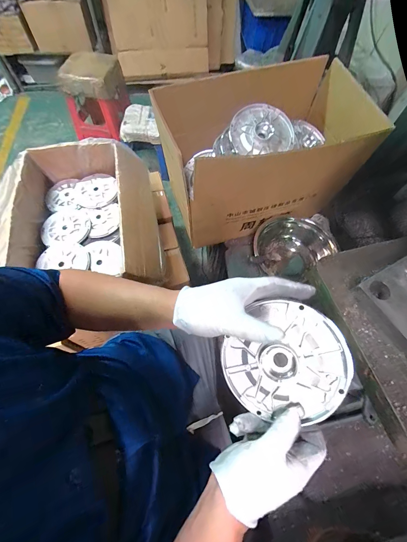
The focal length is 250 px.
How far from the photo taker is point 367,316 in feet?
1.12

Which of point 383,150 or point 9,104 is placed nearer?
point 383,150

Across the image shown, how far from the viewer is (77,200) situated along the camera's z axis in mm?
785

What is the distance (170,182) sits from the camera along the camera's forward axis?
65.55 inches

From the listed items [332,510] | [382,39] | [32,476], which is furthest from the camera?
[382,39]

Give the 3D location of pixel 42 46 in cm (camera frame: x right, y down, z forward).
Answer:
(-119.8, -167.5, 187.7)

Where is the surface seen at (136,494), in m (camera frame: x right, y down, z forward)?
(-0.074, 0.246, 0.277)

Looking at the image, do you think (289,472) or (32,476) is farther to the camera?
(289,472)

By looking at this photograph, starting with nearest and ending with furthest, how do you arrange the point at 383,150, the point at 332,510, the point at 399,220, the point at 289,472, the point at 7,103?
1. the point at 289,472
2. the point at 332,510
3. the point at 383,150
4. the point at 399,220
5. the point at 7,103

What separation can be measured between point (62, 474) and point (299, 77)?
865 mm

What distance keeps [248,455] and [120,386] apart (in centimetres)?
18.7

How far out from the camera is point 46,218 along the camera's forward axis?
741 millimetres

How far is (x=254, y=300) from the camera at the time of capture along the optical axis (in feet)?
0.98

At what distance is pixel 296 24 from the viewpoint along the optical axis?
0.70 m

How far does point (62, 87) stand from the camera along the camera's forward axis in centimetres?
154.7

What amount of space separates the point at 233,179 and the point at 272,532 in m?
0.71

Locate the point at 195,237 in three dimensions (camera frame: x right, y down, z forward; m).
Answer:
(-0.021, -0.096, 0.710)

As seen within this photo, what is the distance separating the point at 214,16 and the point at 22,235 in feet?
7.04

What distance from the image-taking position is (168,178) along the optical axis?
1703 mm

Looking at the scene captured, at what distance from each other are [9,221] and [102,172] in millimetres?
331

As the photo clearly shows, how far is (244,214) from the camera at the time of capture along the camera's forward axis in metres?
0.66

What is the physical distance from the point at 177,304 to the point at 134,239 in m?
0.53

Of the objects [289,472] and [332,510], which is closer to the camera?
[289,472]
